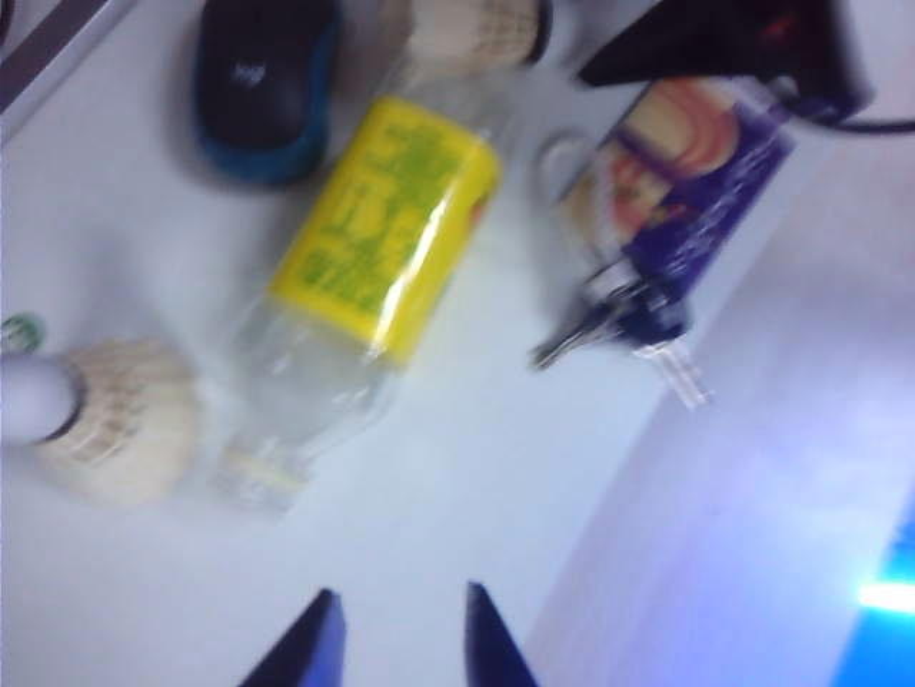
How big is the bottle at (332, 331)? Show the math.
Real size: about 20.6 cm
Endpoints: (236, 500), (478, 76)
Size in the image = sqrt((478 - 236)^2 + (500 - 76)^2) = 488 px
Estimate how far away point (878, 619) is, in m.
0.326
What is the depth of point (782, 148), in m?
0.300
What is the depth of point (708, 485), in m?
0.331
